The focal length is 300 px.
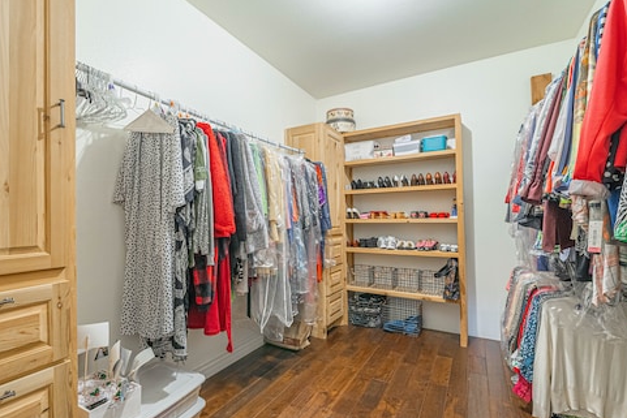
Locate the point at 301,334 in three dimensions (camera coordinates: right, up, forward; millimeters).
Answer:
(-92, -980, 2330)

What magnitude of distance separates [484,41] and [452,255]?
1.72 meters

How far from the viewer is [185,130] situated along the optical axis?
4.75 ft

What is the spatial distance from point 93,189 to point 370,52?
88.0 inches

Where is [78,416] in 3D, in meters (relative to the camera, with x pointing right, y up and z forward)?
(-0.80, -0.71, 1.01)

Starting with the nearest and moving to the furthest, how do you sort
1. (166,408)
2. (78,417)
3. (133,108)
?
(78,417) → (166,408) → (133,108)

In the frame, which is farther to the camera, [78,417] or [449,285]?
[449,285]

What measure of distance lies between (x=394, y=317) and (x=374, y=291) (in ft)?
1.17

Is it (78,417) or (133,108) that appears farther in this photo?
(133,108)

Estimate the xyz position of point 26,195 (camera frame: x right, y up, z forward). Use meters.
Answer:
(-0.82, 0.04, 0.85)

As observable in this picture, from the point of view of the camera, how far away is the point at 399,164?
2985 millimetres

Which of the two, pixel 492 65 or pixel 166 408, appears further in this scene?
pixel 492 65

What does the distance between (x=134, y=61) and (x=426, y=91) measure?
242cm

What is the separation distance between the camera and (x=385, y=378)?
77.0 inches

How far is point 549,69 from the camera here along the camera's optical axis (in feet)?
7.98

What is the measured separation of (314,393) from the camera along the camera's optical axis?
1.79 metres

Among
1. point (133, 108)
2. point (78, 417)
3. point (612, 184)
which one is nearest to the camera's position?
point (612, 184)

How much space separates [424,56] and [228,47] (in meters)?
1.63

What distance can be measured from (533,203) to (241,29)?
2.19 metres

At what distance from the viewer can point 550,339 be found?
4.73ft

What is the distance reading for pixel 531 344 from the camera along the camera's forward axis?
5.13ft

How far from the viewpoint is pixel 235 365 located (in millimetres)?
2146

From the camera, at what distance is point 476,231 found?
2.67 m
